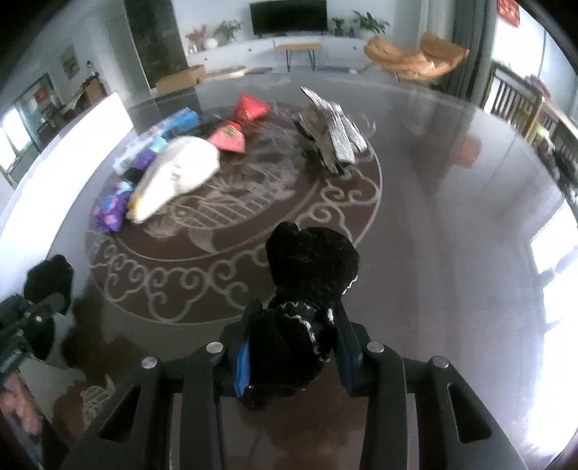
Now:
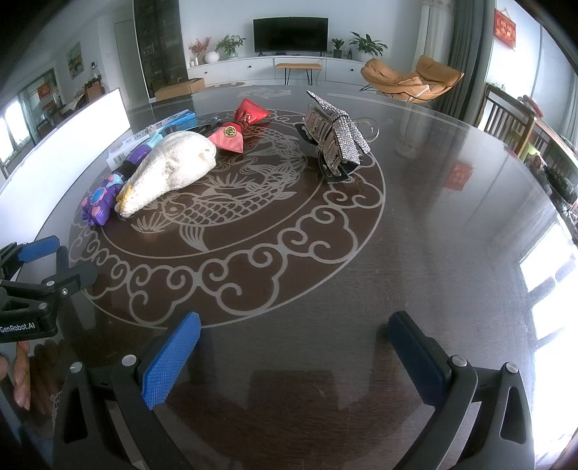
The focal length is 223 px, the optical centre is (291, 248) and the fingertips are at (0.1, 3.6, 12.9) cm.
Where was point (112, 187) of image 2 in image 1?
[122, 194]
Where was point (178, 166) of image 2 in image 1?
[183, 173]
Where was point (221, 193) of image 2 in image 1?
[225, 195]
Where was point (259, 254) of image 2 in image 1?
[262, 254]
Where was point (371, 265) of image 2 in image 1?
[363, 260]
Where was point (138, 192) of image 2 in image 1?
[147, 199]
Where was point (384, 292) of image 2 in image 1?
[374, 286]
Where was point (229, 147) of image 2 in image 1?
[230, 147]
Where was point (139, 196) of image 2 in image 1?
[149, 203]
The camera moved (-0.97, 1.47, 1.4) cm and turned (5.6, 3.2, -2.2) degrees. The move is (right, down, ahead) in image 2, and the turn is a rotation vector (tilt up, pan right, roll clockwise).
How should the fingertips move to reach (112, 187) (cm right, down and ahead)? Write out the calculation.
Match in image 1: (122, 194)
Lens distortion: too large to triangulate
Depth ≈ 16.5 cm
Right of the camera ≈ -18.1 cm
Down from the camera ≈ -6.2 cm
From the fingertips = (right, down, depth) - fingertips = (-18.1, -6.2, 16.5) - (0.1, 3.6, 12.9) = (-18.2, -9.8, 3.6) cm
Would the fingertips close on that exact spot? no
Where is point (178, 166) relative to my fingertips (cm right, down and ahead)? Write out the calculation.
Match in image 1: (183, 173)
Lens distortion: too large to triangulate
Depth ≈ 15.7 cm
Right of the camera ≈ -9.3 cm
Down from the camera ≈ -6.7 cm
From the fingertips = (right, down, depth) - fingertips = (-9.3, -6.7, 15.7) - (0.1, 3.6, 12.9) = (-9.4, -10.3, 2.8) cm
Would the fingertips close on that exact spot? no
